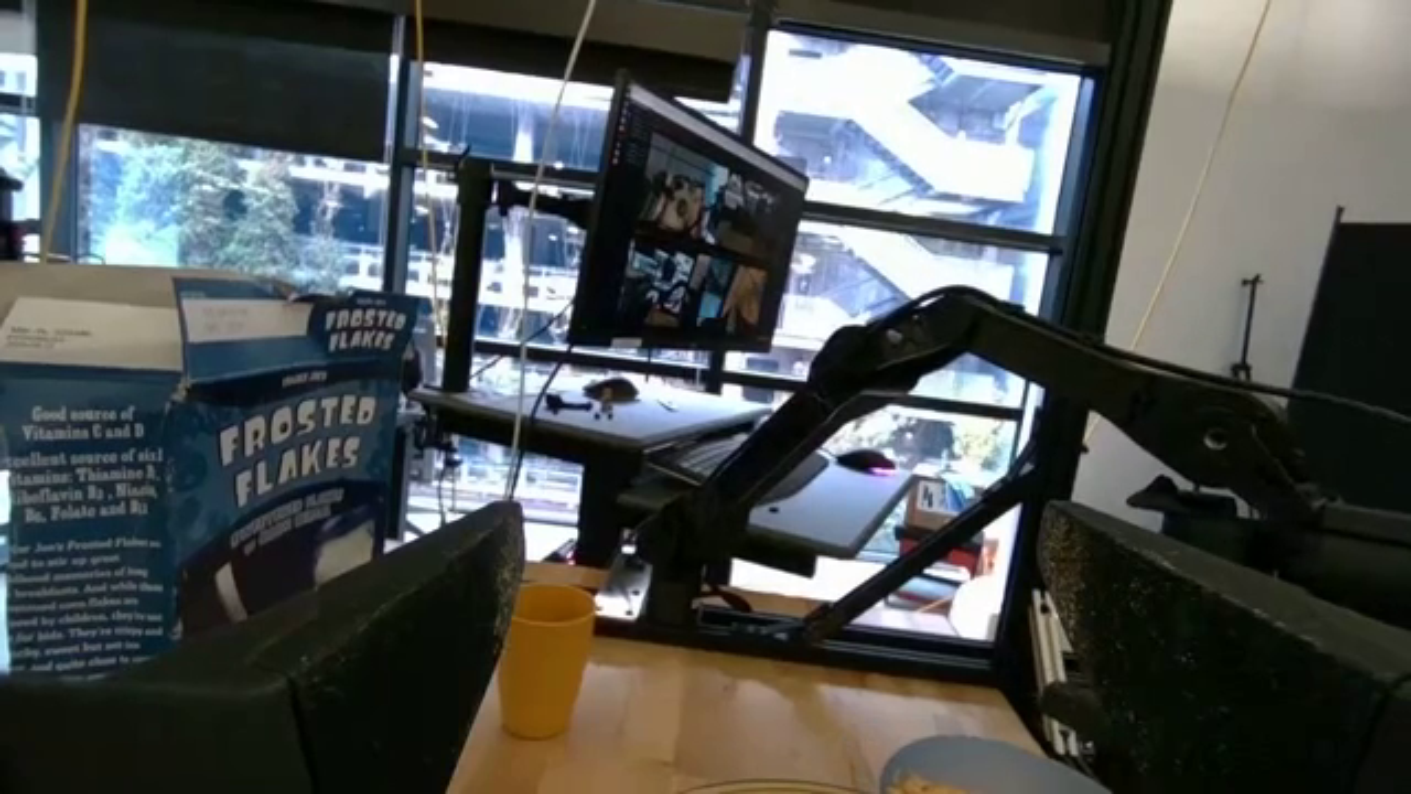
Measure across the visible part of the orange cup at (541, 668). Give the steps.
Real size ≈ 11.8 cm
Endpoints: (524, 738), (561, 588)
Size in pixels = √((561 − 524)² + (738 − 588)²) = 154 px
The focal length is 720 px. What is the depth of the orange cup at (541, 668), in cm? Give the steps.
Depth = focal length × real size / size in pixels = 720 × 11.8 / 154 = 55.2 cm
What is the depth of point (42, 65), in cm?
276.5
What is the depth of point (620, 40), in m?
2.985
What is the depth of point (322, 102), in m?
2.970
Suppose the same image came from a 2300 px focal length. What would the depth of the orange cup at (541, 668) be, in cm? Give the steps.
Depth = focal length × real size / size in pixels = 2300 × 11.8 / 154 = 176.2 cm
